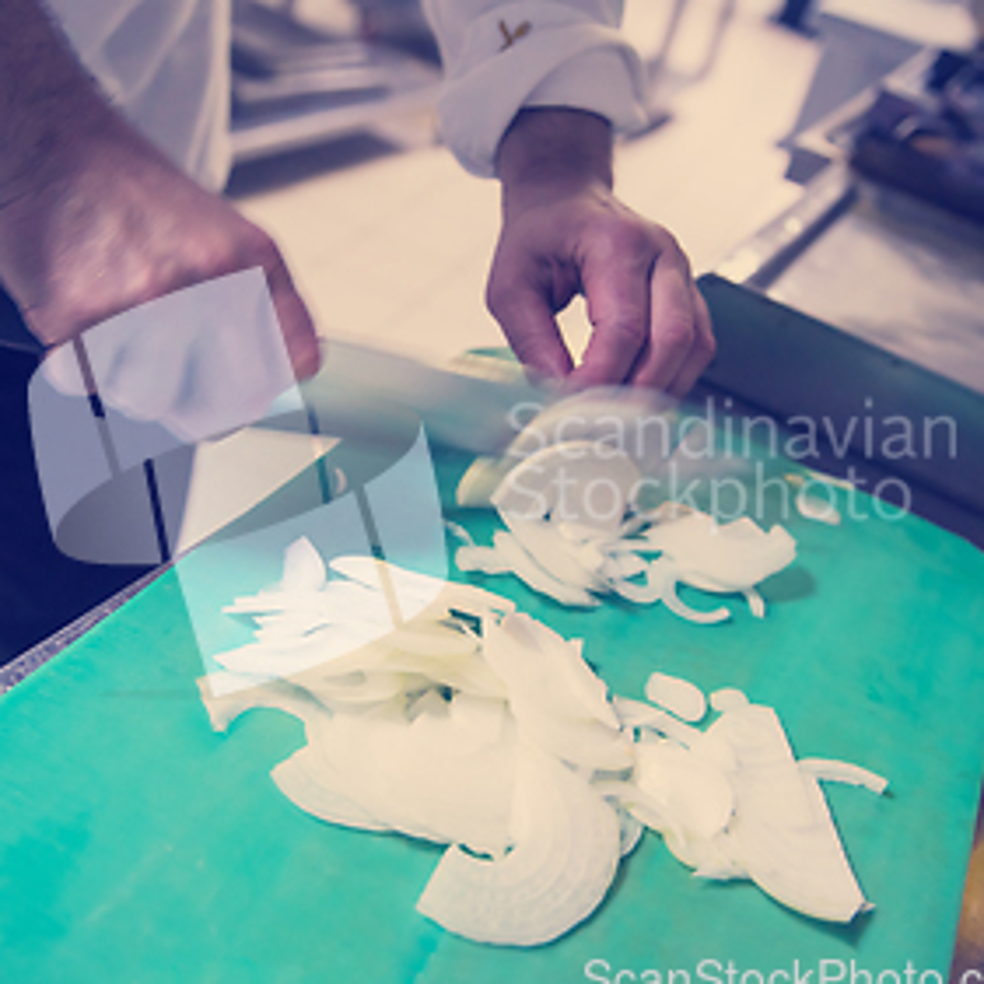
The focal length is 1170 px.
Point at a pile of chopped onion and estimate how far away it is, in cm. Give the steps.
Pixel: (516, 751)
Opposite edges: (229, 653), (859, 891)
Size in the image = sqrt((859 - 229)^2 + (891 - 653)^2) = 673 px
True size: about 23.3 cm
Depth = focal length * true size / size in the image = 1170 * 23.3 / 673 = 40.5 cm
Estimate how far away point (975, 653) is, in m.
0.495
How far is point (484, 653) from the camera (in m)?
0.421
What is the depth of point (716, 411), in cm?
59.9
